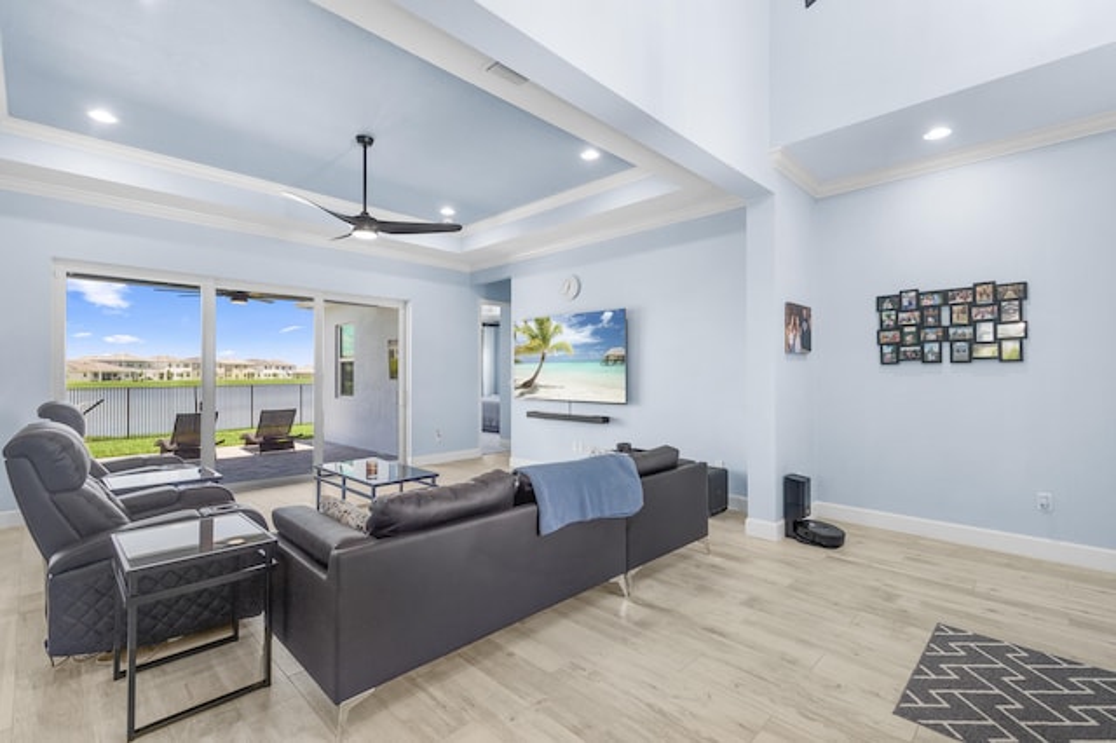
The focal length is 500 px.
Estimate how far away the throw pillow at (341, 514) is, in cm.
217.0
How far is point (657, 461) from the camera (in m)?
3.252
